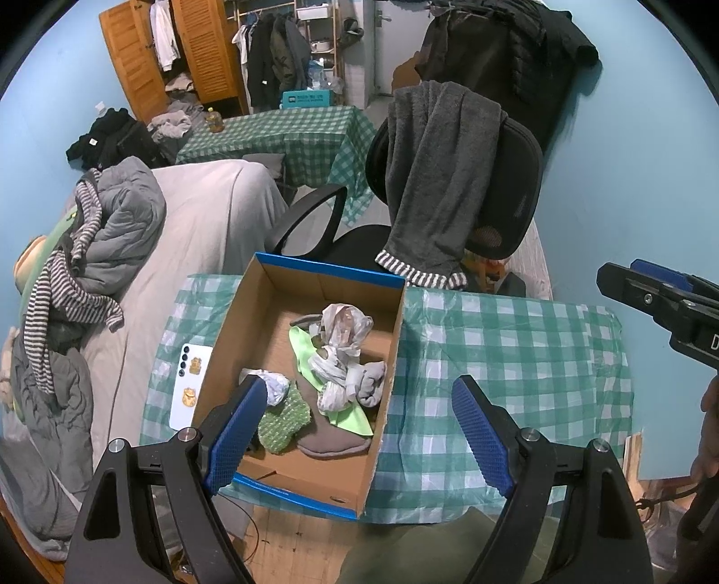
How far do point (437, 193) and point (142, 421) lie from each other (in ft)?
2.663

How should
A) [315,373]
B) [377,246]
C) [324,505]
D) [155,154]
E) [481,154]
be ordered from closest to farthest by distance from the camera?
[324,505], [315,373], [481,154], [377,246], [155,154]

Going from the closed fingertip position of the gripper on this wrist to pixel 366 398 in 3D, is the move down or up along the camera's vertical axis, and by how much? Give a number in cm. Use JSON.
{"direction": "down", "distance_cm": 9.1}

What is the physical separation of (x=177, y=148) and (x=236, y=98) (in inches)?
27.17

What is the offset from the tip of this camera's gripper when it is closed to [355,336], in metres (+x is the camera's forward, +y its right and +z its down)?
(0.229, -0.003, 0.009)

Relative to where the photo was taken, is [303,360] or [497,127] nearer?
[303,360]

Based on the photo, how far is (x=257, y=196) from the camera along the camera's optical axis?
1.069m

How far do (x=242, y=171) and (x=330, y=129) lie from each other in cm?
58.0

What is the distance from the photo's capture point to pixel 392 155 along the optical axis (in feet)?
2.047

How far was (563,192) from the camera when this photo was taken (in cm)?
69.5

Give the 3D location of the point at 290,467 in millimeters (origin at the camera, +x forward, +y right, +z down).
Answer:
(347, -99, 244)

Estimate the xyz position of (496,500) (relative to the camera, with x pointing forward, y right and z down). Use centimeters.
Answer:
(30.9, 21.7, 31.0)

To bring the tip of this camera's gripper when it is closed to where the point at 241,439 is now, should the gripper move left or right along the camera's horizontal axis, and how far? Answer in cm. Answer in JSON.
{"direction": "left", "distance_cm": 4.4}

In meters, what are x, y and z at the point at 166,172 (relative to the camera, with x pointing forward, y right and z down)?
(1.081, -1.016, -0.695)

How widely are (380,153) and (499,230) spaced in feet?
1.158

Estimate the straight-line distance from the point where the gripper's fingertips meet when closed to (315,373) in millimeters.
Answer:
248

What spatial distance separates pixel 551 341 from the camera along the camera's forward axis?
422 millimetres

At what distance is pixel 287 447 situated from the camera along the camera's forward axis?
36.0cm

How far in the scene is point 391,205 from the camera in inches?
28.67

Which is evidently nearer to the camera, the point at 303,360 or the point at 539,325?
the point at 303,360

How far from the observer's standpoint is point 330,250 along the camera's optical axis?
79.0 centimetres

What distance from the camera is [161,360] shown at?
0.413 metres

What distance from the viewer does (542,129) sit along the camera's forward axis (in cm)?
68.2

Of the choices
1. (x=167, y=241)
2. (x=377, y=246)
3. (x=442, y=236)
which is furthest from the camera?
(x=167, y=241)

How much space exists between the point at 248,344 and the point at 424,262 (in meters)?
0.518

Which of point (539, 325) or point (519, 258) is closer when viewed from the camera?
point (539, 325)

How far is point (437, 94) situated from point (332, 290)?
0.510 m
